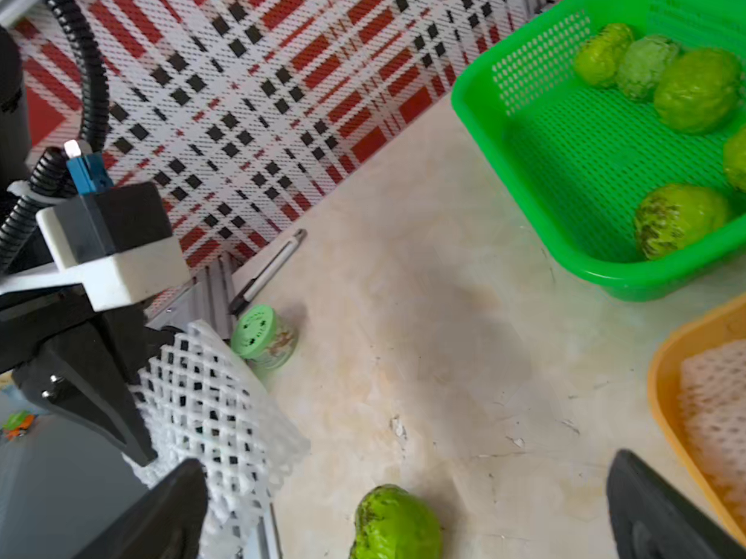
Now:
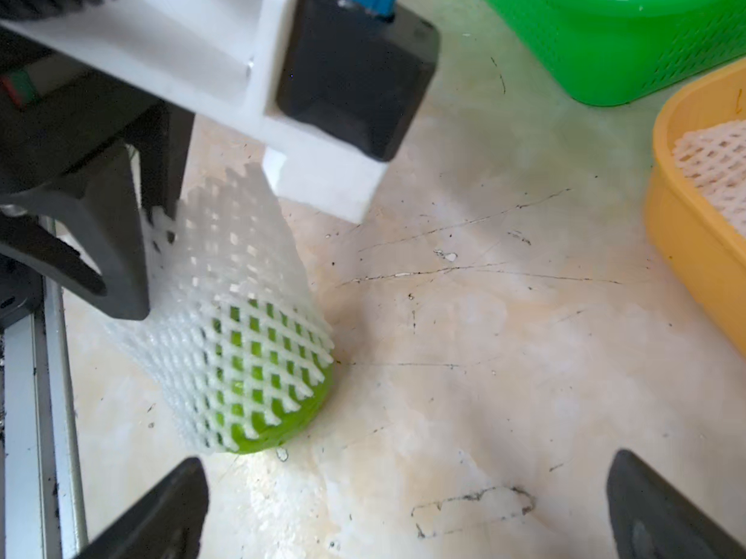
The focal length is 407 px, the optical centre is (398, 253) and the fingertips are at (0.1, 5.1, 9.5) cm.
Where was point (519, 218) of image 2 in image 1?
[569, 408]
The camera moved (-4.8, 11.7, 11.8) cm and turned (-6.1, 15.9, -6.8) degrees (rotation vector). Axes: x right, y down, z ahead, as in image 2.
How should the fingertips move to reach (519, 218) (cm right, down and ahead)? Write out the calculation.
Same point in image 1: (569, 408)
Lens distortion: small, but non-square pixels can throw off triangulation
Depth ≈ 26.5 cm
Right of the camera = (x − centre x) × depth ÷ focal length = (519 − 398) × 26.5 ÷ 407 = 7.9 cm
Down from the camera = (y − centre y) × depth ÷ focal length = (218 − 253) × 26.5 ÷ 407 = -2.3 cm
Offset = (right, down, depth) − fingertips = (7.9, -2.3, 26.5) − (0.1, 5.1, 9.5) = (7.8, -7.4, 17.0) cm
Between the fingers? no
